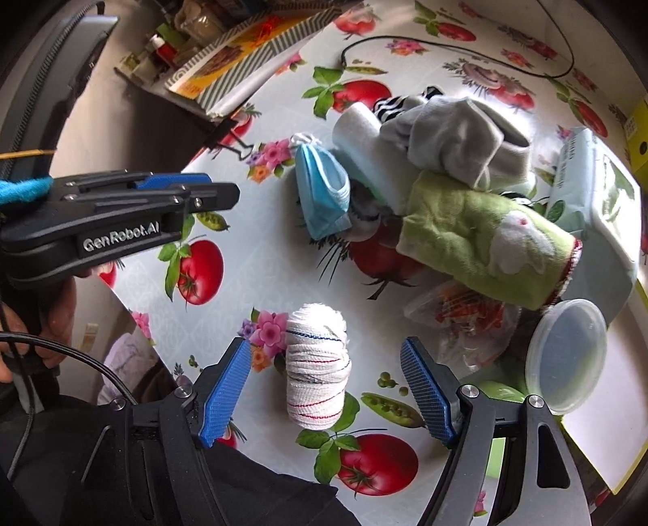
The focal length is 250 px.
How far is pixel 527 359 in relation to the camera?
0.325 feet

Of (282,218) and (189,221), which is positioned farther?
(189,221)

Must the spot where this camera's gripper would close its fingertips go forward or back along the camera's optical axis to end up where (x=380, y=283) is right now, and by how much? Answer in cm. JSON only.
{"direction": "forward", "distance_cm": 5.4}

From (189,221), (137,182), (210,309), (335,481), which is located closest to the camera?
(137,182)

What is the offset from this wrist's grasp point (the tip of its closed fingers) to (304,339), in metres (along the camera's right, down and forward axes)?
(-0.013, 0.003, 0.018)

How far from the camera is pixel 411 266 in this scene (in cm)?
17.8

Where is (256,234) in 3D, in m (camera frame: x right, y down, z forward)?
(-0.062, -0.037, 0.221)

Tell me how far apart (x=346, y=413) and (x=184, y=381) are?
173 mm

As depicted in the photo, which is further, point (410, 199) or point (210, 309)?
point (210, 309)

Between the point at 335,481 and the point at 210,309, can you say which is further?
the point at 210,309

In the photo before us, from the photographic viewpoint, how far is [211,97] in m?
0.279

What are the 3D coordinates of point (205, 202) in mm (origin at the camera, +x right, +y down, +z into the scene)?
(-69, -42, 129)

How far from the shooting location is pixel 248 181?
0.237m

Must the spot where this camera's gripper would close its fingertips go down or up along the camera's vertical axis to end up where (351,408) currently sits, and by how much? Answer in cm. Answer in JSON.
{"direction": "down", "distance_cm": 6.7}

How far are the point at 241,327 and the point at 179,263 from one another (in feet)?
0.370

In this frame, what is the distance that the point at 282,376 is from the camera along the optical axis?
19.2 centimetres

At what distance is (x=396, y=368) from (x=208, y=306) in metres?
0.179

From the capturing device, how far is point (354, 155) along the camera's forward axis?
0.181 metres

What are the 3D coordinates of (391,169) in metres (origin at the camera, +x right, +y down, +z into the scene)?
(0.048, -0.074, 0.160)

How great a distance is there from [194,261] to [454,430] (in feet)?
0.855

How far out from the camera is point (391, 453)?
155 millimetres

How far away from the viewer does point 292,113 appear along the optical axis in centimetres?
23.9

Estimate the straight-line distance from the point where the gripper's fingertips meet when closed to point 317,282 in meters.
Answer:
0.075

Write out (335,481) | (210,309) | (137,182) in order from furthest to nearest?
(210,309), (335,481), (137,182)

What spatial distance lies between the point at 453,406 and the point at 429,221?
0.334 feet

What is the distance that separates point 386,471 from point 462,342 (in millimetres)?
124

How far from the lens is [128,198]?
7.9cm
